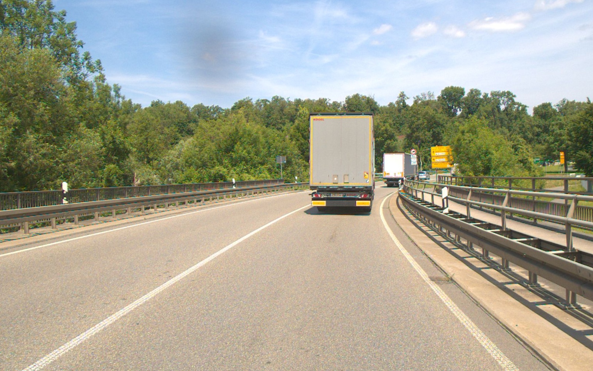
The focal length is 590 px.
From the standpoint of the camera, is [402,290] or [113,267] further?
[113,267]

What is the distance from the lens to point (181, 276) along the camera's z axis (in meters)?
9.29

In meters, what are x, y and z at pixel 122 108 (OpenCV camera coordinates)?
(-20.58, -8.75, 71.28)

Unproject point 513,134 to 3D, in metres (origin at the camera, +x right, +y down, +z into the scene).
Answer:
(28.71, -6.40, 77.53)

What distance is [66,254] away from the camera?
11825mm

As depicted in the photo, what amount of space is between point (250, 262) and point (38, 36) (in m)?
21.0

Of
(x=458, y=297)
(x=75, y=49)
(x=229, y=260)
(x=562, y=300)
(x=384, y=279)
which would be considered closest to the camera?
(x=562, y=300)

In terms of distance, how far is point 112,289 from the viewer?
827cm

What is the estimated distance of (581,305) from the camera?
6532mm

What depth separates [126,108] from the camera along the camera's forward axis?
74049 millimetres

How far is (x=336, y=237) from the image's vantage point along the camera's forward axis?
15026 millimetres

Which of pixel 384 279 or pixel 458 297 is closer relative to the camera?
pixel 458 297

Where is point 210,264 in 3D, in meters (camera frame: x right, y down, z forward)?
(-1.50, 1.32, 10.51)

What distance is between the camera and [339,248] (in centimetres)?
1280

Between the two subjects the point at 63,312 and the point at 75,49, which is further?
the point at 75,49

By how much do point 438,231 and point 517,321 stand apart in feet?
31.1

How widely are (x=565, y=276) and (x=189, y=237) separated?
34.8 ft

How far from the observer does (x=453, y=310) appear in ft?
22.7

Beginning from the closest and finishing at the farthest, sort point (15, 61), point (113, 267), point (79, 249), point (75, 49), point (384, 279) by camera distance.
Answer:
point (384, 279) → point (113, 267) → point (79, 249) → point (15, 61) → point (75, 49)

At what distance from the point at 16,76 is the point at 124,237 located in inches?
476

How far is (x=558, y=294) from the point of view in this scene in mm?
7203

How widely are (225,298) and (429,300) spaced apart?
2.60 meters

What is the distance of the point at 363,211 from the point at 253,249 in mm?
13909
